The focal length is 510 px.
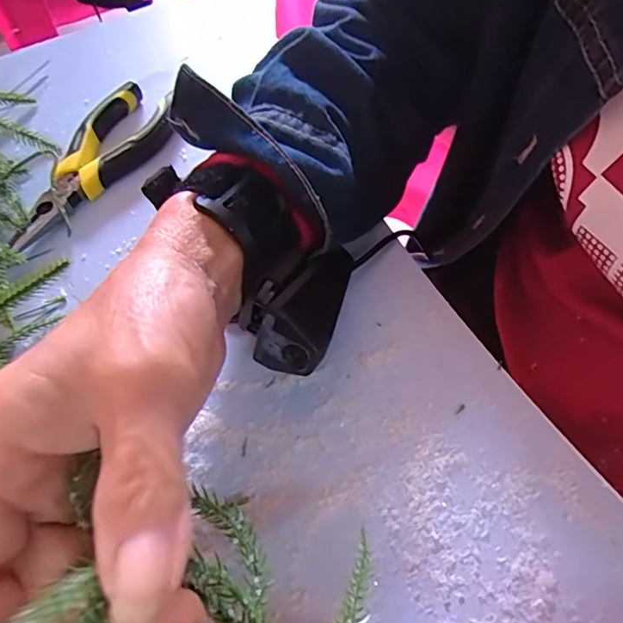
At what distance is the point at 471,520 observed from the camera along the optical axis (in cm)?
20.5

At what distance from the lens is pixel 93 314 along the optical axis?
0.507 ft

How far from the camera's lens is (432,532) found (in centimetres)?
20.4

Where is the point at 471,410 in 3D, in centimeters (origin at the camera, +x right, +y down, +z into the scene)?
(7.3, 4.5, 23.0)

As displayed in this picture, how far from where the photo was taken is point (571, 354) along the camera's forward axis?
0.288 m

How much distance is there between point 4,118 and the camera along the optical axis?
353 millimetres

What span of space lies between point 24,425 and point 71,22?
4.245 feet

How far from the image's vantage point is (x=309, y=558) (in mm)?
203

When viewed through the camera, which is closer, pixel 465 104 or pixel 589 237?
pixel 589 237

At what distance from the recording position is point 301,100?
0.765 ft

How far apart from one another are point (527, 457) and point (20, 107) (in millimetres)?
395

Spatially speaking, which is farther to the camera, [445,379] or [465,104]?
[465,104]

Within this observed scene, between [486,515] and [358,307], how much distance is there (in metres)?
0.114

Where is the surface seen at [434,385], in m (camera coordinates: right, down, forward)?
(0.058, 0.035, 0.238)

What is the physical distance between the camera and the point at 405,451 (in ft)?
0.730

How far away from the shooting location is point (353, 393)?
0.785ft

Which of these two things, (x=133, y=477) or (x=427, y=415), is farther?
(x=427, y=415)

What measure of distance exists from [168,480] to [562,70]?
217 mm

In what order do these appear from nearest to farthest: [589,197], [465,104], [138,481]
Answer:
[138,481] < [589,197] < [465,104]

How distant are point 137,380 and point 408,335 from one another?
152 millimetres

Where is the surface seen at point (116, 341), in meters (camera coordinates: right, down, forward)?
(-0.055, 0.008, 0.143)

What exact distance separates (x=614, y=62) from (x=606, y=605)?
7.73 inches

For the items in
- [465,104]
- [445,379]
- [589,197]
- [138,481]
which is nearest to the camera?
[138,481]
